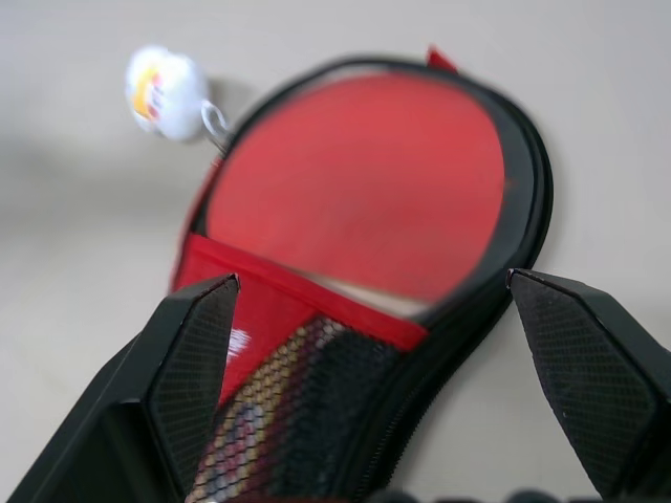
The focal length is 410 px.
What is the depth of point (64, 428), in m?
0.056
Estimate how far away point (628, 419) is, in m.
0.063
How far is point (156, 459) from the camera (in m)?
0.062
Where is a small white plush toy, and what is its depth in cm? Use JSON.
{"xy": [166, 84], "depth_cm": 27.3}
